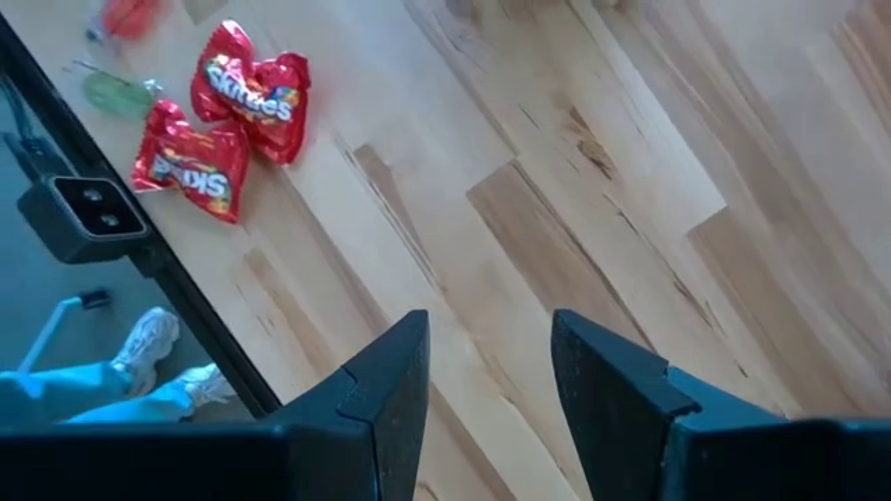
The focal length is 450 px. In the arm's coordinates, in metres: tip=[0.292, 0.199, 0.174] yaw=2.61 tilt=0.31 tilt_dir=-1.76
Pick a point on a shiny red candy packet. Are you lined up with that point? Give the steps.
Shiny red candy packet: at (248, 91)
Where the gripper would land: (502, 259)
Error right in the image ≈ -0.153 m
Error up in the image ≈ 0.103 m
Image right, in the arm's axes = (cos(yaw), sin(yaw)) = (cos(2.61), sin(2.61)) = (-0.862, 0.507)
Image up, in the arm's axes = (-sin(yaw), cos(yaw)) = (-0.507, -0.862)
Move = error right × image right + error up × image up = -0.153 × (-0.862, 0.507) + 0.103 × (-0.507, -0.862) = (0.080, -0.166) m
New position = tip + move = (0.292, 0.199) + (0.080, -0.166) = (0.372, 0.033) m
Distance to move = √(0.080² + (-0.166)²) = 0.184 m
Lined up (within 0.02 m)? 0.184 ≥ 0.02, so no
